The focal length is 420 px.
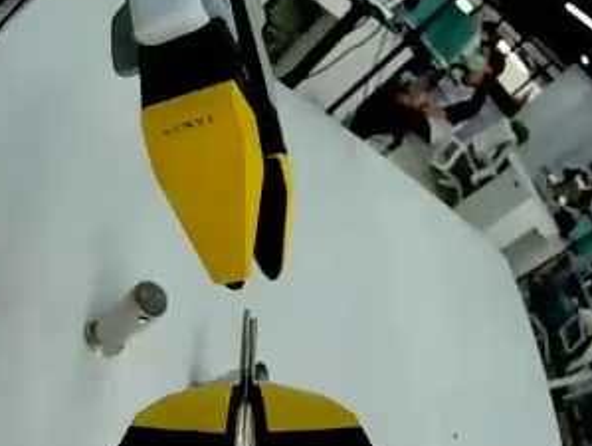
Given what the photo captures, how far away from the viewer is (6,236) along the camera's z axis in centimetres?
20.8

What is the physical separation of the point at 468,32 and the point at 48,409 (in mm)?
1895

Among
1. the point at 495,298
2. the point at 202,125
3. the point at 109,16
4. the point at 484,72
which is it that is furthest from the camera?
the point at 484,72

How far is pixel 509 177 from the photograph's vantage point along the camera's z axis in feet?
10.203

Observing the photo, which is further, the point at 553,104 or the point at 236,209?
the point at 553,104

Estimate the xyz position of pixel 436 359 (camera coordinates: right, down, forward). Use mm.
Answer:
(183, 173, 495)

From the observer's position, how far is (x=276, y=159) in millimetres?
154

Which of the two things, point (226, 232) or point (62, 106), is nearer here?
point (226, 232)

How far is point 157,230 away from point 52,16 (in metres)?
0.259

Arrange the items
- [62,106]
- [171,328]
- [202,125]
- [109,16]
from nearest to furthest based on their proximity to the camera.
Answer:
[202,125]
[171,328]
[62,106]
[109,16]

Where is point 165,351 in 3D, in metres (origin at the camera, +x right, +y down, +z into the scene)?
(-0.081, 0.084, 0.251)

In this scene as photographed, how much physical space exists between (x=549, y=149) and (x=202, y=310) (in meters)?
5.806

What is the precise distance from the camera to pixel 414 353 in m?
0.466

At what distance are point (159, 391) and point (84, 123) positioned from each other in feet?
0.707

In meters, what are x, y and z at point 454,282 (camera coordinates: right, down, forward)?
(0.271, 0.101, 0.673)

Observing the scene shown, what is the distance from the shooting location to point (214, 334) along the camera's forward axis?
0.943 ft

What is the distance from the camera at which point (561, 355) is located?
3280mm

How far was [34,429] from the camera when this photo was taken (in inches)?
6.54

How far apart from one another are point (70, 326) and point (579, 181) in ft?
15.193

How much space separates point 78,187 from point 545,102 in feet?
19.768

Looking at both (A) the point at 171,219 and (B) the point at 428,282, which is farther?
(B) the point at 428,282

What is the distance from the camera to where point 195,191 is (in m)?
0.117

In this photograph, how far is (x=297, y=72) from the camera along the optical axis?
0.899 meters
